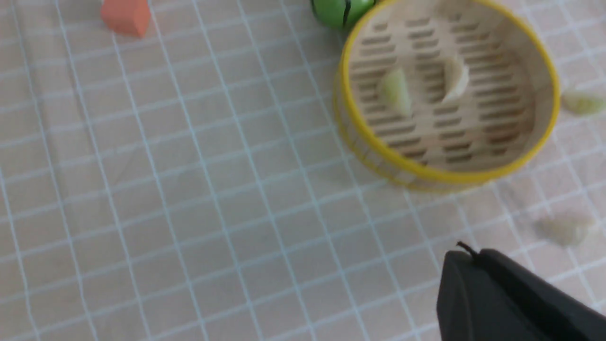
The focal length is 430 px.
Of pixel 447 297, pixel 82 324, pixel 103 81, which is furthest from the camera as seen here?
pixel 103 81

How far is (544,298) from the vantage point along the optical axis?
8.9cm

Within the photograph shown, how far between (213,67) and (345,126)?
0.541 feet

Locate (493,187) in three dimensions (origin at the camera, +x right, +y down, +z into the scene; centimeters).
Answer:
(21.1, 1.3, 48.3)

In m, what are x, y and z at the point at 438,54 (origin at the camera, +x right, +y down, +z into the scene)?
(0.149, -0.137, 0.484)

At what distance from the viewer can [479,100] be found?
1.531 ft

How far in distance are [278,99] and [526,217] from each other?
1.002 feet

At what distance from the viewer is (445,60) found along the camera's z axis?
48.2 cm

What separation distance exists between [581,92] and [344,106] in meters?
0.33

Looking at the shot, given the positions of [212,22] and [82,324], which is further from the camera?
[212,22]

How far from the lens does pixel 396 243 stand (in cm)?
44.9

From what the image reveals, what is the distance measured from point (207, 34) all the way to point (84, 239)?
0.841ft

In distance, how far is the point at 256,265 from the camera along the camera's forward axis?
16.77 inches

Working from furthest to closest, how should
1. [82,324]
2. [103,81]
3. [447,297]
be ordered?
[103,81]
[82,324]
[447,297]

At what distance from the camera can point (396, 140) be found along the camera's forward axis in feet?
1.46

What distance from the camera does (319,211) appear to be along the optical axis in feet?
1.47

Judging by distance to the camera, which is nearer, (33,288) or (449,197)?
(33,288)

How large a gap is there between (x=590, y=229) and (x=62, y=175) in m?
0.57

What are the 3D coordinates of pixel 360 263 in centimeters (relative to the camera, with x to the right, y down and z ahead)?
(5.6, 9.0, 43.9)

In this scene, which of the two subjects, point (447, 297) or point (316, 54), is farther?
point (316, 54)

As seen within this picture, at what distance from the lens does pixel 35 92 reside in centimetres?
44.9

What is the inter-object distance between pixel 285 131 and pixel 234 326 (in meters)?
0.21

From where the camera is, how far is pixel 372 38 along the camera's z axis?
0.48m
